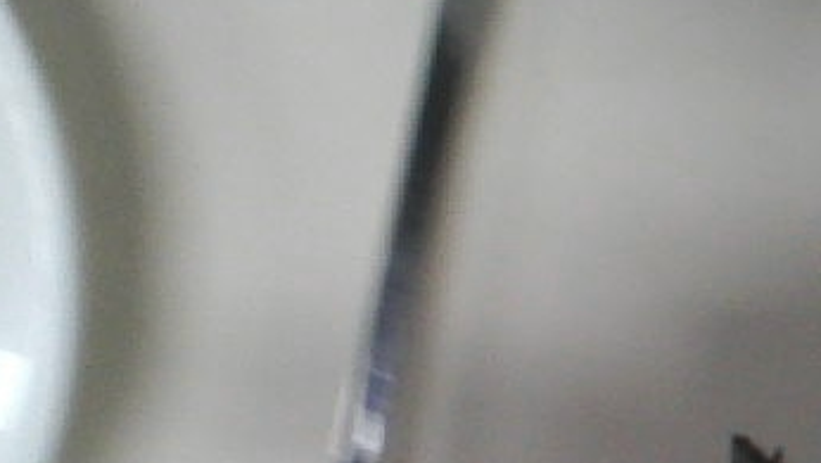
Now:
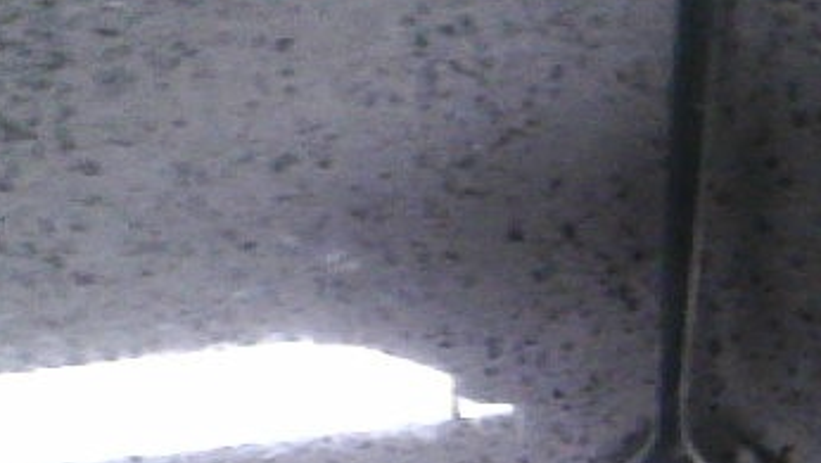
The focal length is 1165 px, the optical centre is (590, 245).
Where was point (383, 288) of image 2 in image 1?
out of view
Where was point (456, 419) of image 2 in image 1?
out of view
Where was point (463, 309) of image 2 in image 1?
out of view
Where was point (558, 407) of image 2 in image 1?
out of view
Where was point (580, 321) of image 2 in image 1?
out of view
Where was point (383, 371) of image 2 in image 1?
out of view
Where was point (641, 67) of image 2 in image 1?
out of view
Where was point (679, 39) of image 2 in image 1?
out of view
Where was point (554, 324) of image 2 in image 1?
out of view
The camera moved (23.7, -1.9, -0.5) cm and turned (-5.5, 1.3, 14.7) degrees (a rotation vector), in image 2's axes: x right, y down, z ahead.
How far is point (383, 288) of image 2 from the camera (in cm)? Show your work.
Same point in image 1: out of view, so can't triangulate
Estimated depth: about 19.2 cm
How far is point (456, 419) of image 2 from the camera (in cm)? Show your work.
Same point in image 1: out of view, so can't triangulate
Estimated depth: about 19.5 cm
